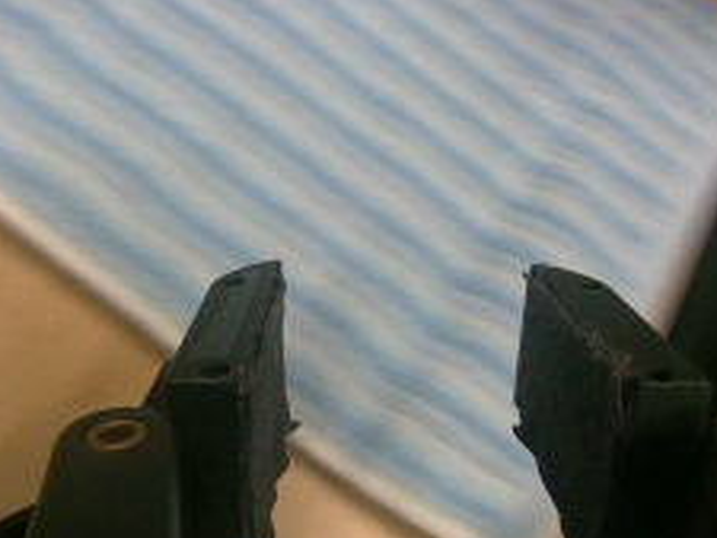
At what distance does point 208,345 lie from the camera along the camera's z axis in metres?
0.080

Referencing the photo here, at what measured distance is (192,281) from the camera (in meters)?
0.186

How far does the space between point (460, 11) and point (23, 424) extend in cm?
20.6

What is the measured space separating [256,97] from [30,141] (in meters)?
0.068

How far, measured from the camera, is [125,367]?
172mm

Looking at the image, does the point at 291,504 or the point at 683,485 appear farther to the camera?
the point at 291,504

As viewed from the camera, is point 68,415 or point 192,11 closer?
point 68,415

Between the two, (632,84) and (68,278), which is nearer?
(68,278)

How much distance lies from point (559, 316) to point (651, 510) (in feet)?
0.085

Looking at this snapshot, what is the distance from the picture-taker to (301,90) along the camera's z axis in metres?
0.225

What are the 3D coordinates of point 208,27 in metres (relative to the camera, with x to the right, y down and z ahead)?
(-0.049, -0.078, 0.224)

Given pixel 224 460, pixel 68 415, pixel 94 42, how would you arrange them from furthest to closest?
pixel 94 42 → pixel 68 415 → pixel 224 460

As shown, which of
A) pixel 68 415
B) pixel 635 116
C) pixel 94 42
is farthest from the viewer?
pixel 635 116

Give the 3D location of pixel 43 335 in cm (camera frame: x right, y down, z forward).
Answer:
(-7.9, 1.7, 17.0)

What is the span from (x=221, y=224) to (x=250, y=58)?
6.2 cm

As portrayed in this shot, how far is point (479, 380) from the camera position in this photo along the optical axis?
0.649 ft

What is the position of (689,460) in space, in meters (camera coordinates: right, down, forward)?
(0.036, 0.021, 0.075)

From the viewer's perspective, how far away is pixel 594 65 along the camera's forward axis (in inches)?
10.75

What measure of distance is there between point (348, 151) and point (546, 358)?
137mm

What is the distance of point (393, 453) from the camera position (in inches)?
7.10

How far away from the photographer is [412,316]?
0.200m

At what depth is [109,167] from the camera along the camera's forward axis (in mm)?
193

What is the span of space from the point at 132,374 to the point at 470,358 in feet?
0.308
